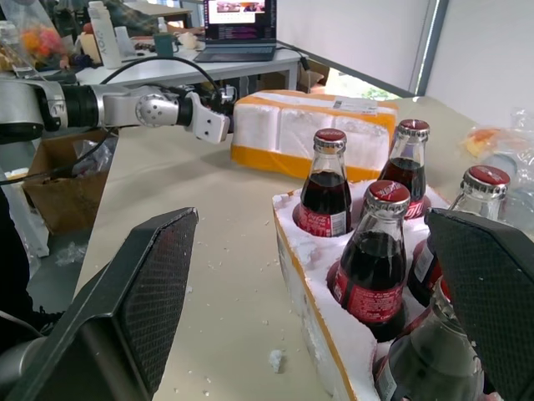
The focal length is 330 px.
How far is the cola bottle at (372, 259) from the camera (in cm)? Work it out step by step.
Real span: about 4.4 cm
Edge pixels: (340, 259), (405, 261)
Apparent span = sqrt((405 - 340)^2 + (261 - 259)^2) = 65 px
Distance from the camera = focal length * real span / apparent span = 330 * 4.4 / 65 = 22.3 cm
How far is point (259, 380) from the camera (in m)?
0.292
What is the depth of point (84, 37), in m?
1.282
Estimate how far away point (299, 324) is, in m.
0.335
